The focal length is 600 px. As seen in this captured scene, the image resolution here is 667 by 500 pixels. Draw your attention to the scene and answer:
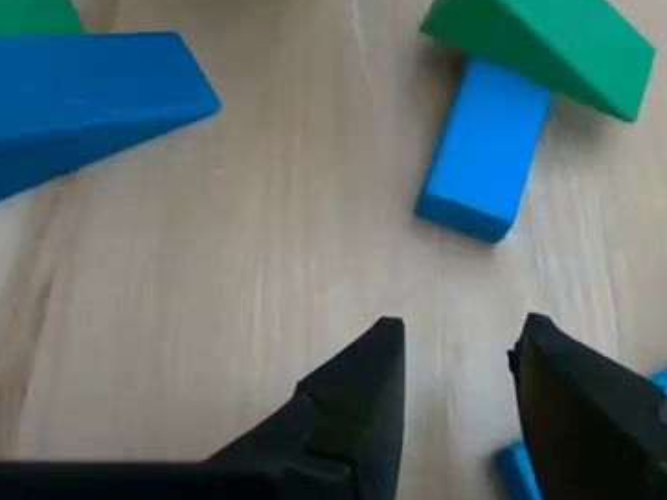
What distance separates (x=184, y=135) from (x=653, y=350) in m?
0.136

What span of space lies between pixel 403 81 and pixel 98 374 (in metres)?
0.111

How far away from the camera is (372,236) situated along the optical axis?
155 mm

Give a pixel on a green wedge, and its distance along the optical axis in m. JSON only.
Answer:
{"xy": [541, 11], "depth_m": 0.145}

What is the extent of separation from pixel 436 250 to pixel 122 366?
0.080m

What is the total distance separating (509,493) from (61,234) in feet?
0.400

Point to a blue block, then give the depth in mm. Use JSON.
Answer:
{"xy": [480, 147], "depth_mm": 149}

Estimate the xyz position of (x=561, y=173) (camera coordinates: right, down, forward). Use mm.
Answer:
(66, -22, 164)

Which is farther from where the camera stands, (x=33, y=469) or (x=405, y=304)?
(x=405, y=304)

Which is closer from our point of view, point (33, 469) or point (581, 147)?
point (33, 469)

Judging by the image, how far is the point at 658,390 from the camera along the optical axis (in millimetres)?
71

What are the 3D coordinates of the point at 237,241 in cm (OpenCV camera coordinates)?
(-2.3, -0.2, 15.3)

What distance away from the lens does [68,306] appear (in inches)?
5.73

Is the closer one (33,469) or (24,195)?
(33,469)

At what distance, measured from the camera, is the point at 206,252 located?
15.1 centimetres

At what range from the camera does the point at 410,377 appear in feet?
0.466

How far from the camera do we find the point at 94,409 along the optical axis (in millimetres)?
137

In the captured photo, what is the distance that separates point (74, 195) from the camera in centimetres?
15.6

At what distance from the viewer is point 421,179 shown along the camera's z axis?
0.162 metres
